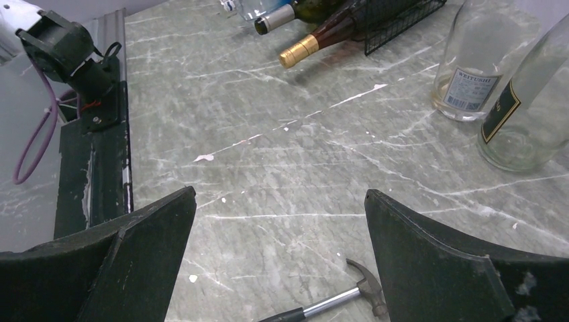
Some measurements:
If a sonar at the camera pinged, whose echo would come back first, the gold cap at <304, 47> or the hammer at <368, 288>? -> the hammer
Suppose both were swapped for identical balls at the same spots. Which ball would appear tinier, the hammer at <368, 288> or the gold cap at <304, 47>? -> the gold cap
